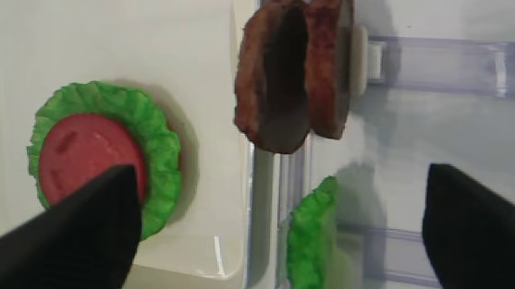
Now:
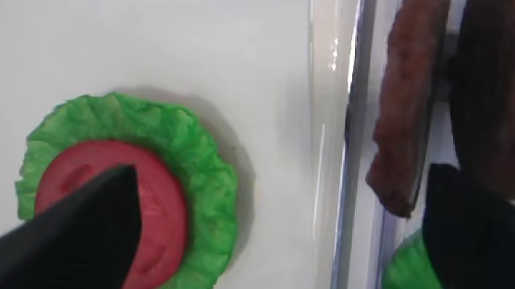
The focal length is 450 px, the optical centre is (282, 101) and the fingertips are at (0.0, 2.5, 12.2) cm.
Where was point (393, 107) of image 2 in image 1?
[242, 68]
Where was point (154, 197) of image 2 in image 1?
[120, 155]
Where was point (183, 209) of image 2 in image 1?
[141, 164]
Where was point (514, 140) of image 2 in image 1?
[311, 87]
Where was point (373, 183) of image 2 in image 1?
[235, 122]
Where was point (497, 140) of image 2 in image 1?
[305, 89]
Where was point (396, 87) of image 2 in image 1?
[243, 55]
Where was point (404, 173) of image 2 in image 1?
[250, 111]
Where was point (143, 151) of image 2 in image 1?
[112, 121]
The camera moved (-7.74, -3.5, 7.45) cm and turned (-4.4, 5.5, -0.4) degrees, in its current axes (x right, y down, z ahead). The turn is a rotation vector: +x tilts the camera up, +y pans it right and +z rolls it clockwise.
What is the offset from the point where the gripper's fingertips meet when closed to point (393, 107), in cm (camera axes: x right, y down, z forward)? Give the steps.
In image 1: (242, 68)
Lens distortion: small
Corrected for the turn = (242, 68) rotated by (4.4, -5.5, 0.4) degrees = (198, 32)
Shift in x = 198 - 393 = -195 px
Pixels from centre = 198 - 282 = -84 px
Depth = (focal length * move right - pixels from centre * move ahead) / shift = (450 * (-7.74) - (-84) * 7.45) / (-195) = (-3483 - (-625.8)) / (-195) = -2857.2 / (-195) = 14.7 cm
Right of the camera = (x - centre x) * depth / focal length = (393 - 282) * 14.7 / 450 = 3.6 cm
Down from the camera = (y - centre y) * depth / focal length = (107 - 101) * 14.7 / 450 = 0.2 cm
From the fingertips = (right, down, depth) - fingertips = (3.6, 0.2, 14.7) - (0.0, 2.5, 12.2) = (3.6, -2.3, 2.5) cm
Is that point where the fingertips would close? no
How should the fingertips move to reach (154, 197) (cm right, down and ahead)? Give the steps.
In image 1: (120, 155)
Lens distortion: small
Corrected for the turn = (120, 155) rotated by (4.4, -5.5, 0.4) degrees = (70, 120)
Shift in x = 70 - 154 = -84 px
Pixels from centre = 70 - 282 = -212 px
Depth = (focal length * move right - pixels from centre * move ahead) / shift = (450 * (-7.74) - (-212) * 7.45) / (-84) = (-3483 - (-1579.4)) / (-84) = -1903.6 / (-84) = 22.7 cm
Right of the camera = (x - centre x) * depth / focal length = (154 - 282) * 22.7 / 450 = -6.5 cm
Down from the camera = (y - centre y) * depth / focal length = (197 - 101) * 22.7 / 450 = 4.8 cm
From the fingertips = (right, down, depth) - fingertips = (-6.5, 4.8, 22.7) - (0.0, 2.5, 12.2) = (-6.5, 2.3, 10.5) cm
Is that point where the fingertips would close? no
